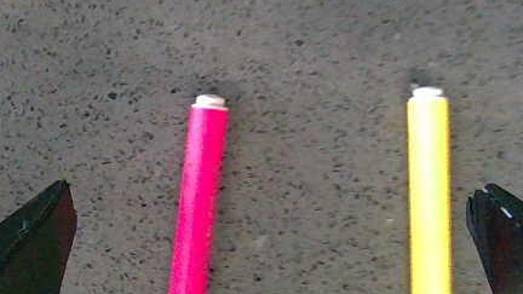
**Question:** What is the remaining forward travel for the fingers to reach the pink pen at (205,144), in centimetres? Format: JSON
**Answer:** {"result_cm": 8.5}

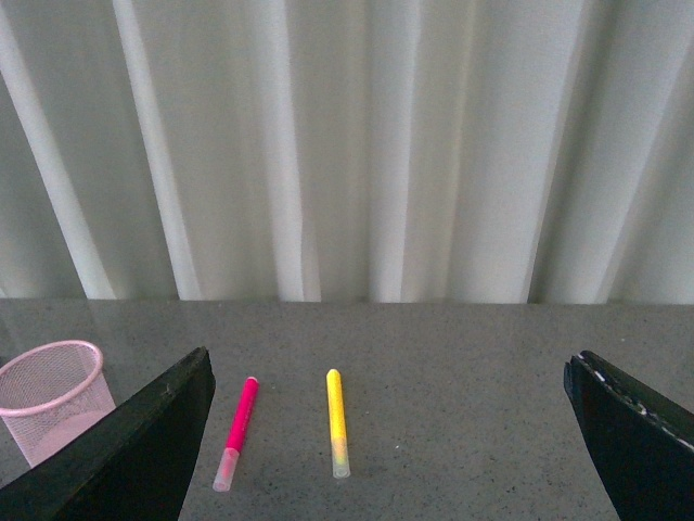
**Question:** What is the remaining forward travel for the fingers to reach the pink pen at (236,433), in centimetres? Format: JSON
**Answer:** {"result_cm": 21.0}

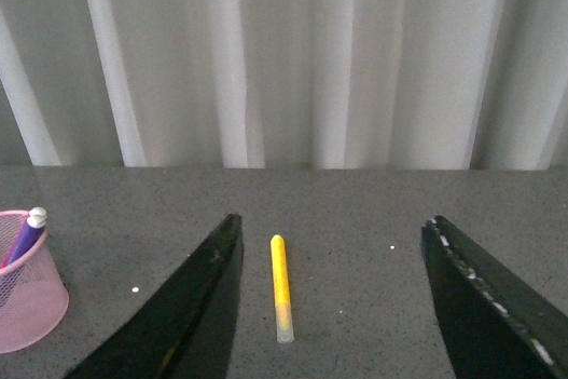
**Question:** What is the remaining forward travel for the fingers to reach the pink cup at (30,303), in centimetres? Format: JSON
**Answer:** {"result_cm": 17.1}

